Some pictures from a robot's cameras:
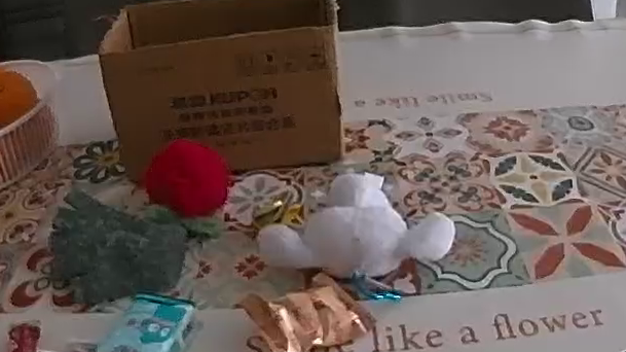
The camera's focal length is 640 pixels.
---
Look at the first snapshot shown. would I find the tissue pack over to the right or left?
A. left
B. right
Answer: A. left
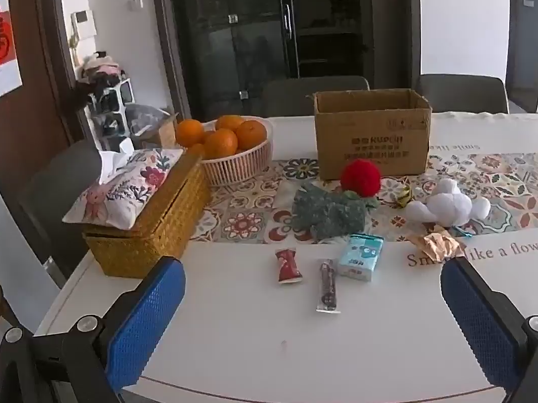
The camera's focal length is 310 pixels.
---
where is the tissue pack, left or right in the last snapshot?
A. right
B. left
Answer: A. right
